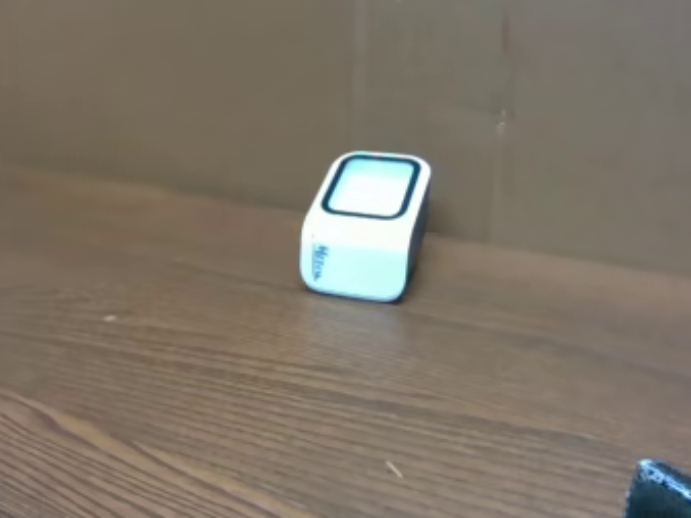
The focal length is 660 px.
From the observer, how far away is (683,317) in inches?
20.95

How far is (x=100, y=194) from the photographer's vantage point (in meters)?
0.80

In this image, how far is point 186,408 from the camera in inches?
16.44

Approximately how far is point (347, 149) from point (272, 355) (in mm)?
288

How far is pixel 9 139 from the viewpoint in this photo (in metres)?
0.93

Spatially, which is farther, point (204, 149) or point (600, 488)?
point (204, 149)

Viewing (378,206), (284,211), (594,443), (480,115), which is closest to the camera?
(594,443)

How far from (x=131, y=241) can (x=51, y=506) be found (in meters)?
0.36

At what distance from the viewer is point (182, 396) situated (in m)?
0.43

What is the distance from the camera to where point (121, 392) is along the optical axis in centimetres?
43.2

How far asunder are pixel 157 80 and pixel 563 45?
0.45 meters

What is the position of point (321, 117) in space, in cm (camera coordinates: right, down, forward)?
(-2.7, -14.8, 69.2)

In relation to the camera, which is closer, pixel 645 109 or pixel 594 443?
pixel 594 443

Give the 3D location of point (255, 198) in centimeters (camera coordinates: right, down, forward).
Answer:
(-10.6, -7.0, 76.8)

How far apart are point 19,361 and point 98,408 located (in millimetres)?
93

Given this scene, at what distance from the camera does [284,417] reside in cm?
41.4

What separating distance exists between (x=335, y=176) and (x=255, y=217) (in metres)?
0.17

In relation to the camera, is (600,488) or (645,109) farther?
(645,109)

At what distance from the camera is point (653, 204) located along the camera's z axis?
0.58 metres

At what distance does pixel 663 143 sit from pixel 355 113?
0.28m

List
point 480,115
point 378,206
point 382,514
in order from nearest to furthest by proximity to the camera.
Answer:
point 382,514 → point 378,206 → point 480,115

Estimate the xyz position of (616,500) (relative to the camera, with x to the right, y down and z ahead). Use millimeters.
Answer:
(141, 127, 357)

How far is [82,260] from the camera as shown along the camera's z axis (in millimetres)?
621
